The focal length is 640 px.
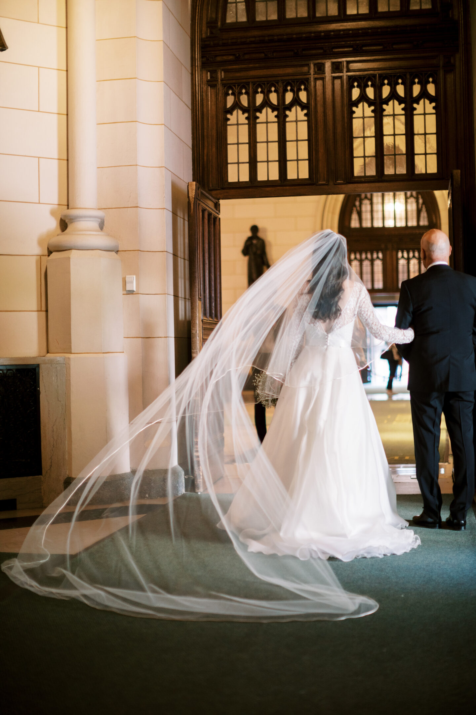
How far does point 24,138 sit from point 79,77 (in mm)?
637

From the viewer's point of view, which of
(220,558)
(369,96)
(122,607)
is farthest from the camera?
(369,96)

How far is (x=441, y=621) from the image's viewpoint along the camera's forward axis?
2.54 m

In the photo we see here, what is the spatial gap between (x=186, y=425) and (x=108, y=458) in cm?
45

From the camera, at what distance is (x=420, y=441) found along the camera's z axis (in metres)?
3.95

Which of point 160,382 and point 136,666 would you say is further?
point 160,382

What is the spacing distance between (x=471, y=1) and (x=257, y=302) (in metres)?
3.88

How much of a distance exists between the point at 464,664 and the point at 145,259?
152 inches

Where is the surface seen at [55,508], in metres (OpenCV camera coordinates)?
(-0.95, 0.79, 3.34)

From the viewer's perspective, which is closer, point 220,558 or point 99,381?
point 220,558

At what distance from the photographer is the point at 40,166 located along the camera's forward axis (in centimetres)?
510

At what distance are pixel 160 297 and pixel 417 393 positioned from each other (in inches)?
88.5

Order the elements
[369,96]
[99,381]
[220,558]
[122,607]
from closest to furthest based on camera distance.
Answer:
[122,607] < [220,558] < [99,381] < [369,96]

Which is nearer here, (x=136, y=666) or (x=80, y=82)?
(x=136, y=666)

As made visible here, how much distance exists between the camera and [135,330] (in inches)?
203

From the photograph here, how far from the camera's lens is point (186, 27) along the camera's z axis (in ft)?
19.5

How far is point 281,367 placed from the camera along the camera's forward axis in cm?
379

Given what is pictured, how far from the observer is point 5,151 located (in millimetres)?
5016

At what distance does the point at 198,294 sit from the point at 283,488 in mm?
2381

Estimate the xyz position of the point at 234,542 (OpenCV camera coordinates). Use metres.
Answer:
(-0.02, 0.90, 3.14)

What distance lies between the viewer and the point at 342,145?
6004mm

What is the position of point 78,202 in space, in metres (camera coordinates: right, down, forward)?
(-1.24, -1.21, 5.03)

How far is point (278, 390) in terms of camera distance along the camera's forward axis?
3.89 m
